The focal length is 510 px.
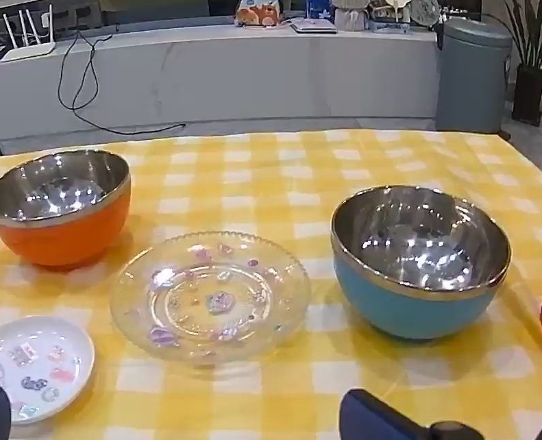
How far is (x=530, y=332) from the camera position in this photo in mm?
353

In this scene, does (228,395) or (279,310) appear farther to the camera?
(279,310)

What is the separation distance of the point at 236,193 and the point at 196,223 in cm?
6.4

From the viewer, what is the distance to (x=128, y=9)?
5.939ft

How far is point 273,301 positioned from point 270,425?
11.1 centimetres

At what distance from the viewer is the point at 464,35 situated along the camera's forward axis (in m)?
1.525

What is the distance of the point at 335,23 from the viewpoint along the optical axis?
1810mm

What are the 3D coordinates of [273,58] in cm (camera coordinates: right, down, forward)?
(2.0, -55.5, 171.2)

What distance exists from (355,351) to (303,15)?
176.7 cm

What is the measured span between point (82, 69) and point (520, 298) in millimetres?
1635

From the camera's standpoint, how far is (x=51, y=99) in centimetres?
168.8

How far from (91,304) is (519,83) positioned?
1.988 metres

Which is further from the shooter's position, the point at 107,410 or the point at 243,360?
the point at 243,360

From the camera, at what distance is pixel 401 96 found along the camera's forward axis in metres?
1.822

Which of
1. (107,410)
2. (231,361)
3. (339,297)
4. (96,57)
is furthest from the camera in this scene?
(96,57)

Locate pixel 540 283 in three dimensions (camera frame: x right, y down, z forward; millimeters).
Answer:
(239, 49, 402)

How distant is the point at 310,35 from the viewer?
1.692 m

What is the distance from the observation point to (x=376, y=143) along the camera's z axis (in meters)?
0.636

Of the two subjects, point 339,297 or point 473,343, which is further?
point 339,297

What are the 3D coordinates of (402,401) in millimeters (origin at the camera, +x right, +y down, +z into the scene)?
(87, 112, 306)

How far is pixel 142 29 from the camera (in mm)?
1822

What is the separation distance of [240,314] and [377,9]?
1.705 m

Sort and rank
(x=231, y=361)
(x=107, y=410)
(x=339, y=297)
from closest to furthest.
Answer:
(x=107, y=410) → (x=231, y=361) → (x=339, y=297)
